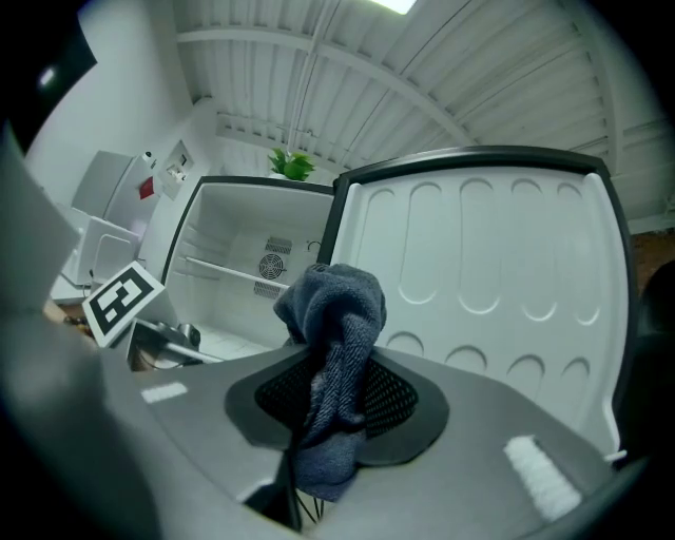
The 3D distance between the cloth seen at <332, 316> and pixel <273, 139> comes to 2874 millimetres.
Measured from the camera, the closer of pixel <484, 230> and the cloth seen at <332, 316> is the cloth seen at <332, 316>.
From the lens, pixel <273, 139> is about 1937 millimetres away.
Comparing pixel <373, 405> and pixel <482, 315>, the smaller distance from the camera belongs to pixel <373, 405>.
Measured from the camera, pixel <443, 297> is 139 millimetres away.
